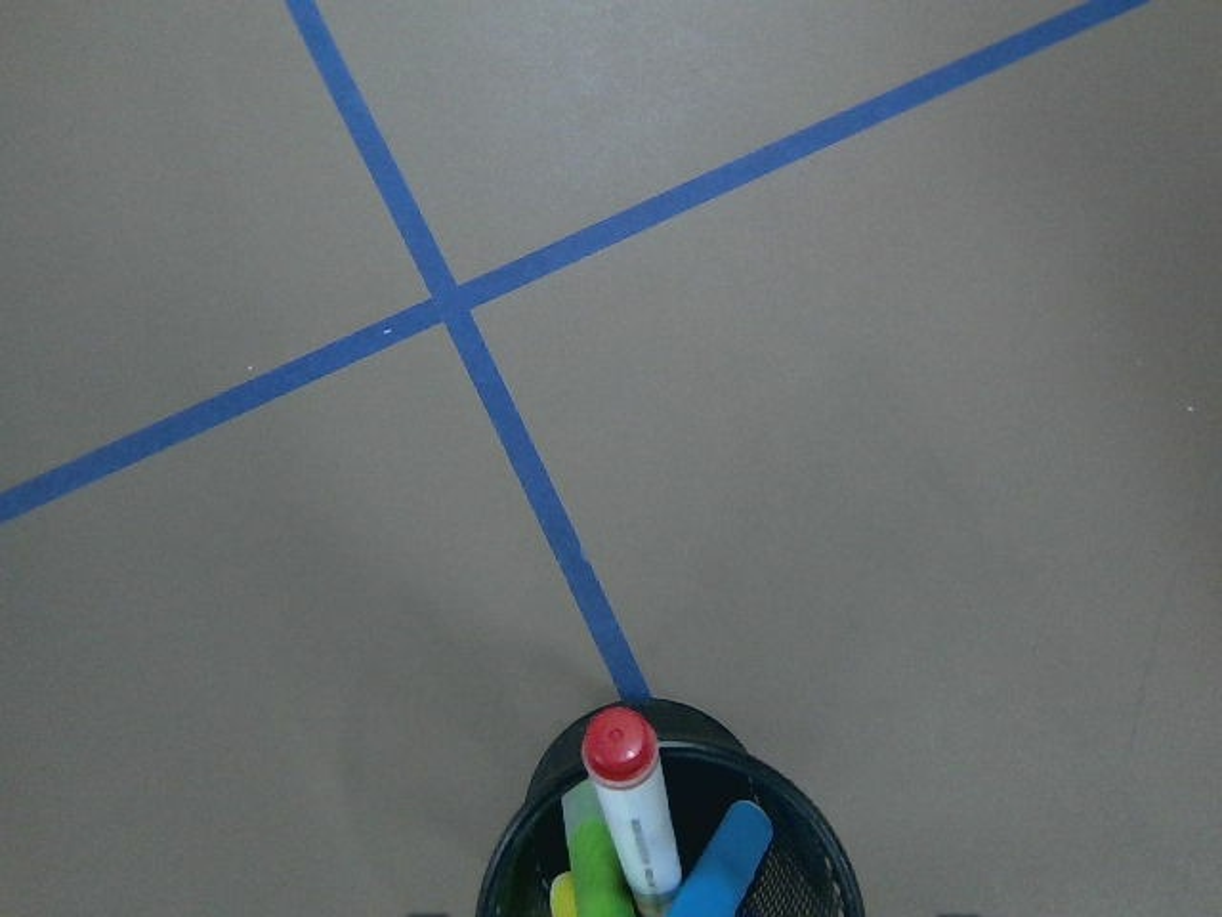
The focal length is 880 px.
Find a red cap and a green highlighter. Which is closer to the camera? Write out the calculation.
Red cap: at (621, 740), depth ≈ 17.9 cm
Green highlighter: at (587, 868), depth ≈ 24.2 cm
Depths: 17.9 < 24.2
Answer: red cap
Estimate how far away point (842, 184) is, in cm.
33.0
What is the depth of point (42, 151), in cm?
32.4
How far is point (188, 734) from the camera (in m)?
0.297
